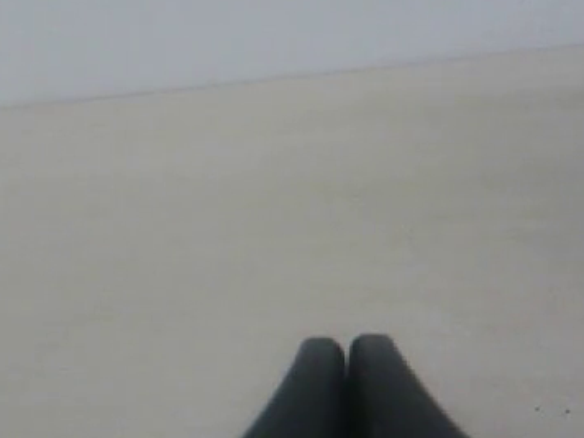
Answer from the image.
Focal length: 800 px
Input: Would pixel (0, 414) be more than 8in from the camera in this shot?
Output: yes
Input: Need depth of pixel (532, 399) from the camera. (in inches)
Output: 11.5in
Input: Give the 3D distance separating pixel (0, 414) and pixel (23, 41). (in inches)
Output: 12.8in
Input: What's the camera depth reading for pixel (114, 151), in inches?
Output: 20.8in
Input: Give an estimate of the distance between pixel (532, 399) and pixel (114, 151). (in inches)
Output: 13.0in
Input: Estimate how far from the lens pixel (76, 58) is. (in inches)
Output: 23.0in
